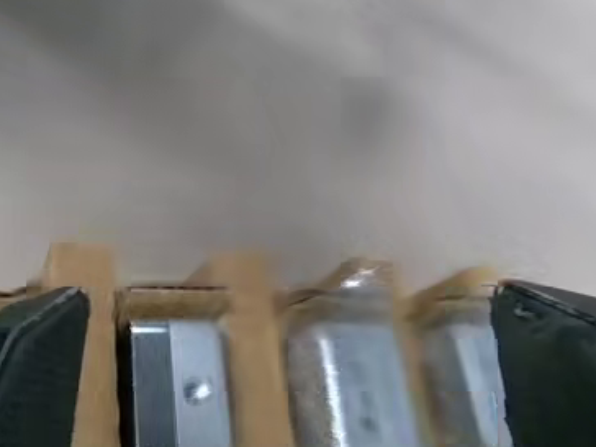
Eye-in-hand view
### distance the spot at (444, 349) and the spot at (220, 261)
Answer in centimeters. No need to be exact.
Around 6 centimeters.

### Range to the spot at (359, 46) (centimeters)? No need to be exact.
Depth: 30 centimeters.

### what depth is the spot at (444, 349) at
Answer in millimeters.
I'd estimate 175 millimeters.

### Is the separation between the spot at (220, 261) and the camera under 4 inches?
No

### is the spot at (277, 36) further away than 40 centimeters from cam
No

